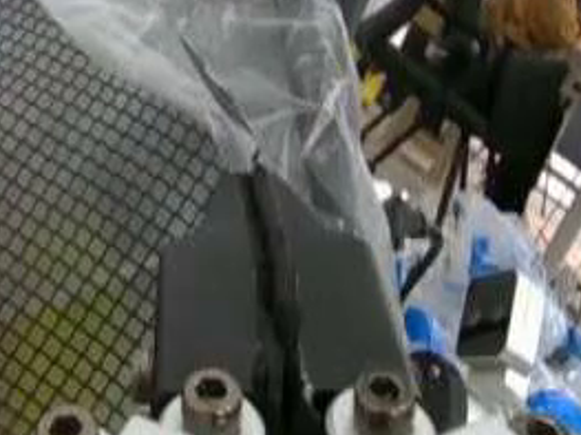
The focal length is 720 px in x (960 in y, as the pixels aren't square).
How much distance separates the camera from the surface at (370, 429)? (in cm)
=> 9.0 cm
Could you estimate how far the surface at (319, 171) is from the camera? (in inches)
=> 5.8 in
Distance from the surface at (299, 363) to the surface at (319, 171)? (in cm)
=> 5.3 cm
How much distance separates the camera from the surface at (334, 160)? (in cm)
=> 14.8 cm
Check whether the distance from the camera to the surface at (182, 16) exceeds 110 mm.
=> yes
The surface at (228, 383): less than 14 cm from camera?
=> yes
